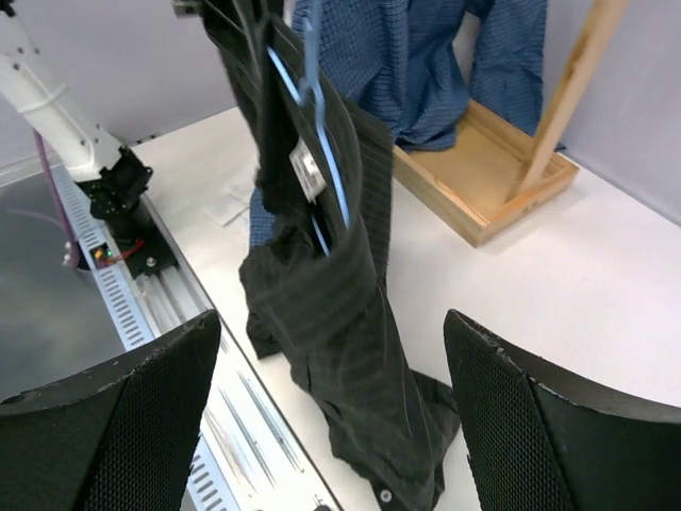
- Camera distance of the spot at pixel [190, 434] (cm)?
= 11.9
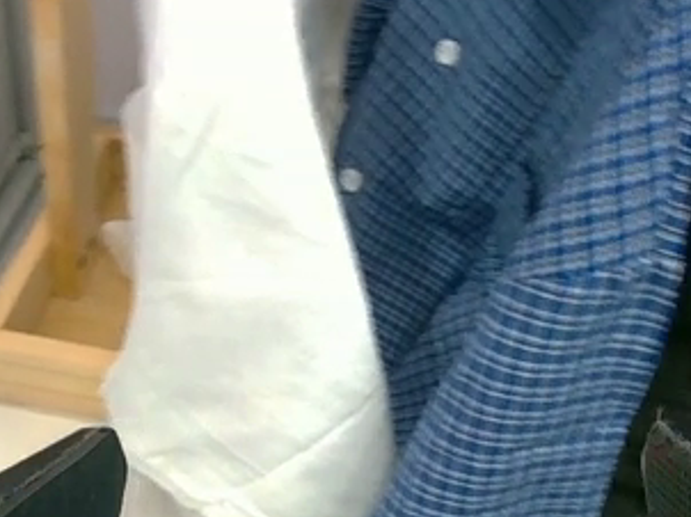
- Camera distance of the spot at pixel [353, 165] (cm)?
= 50.2
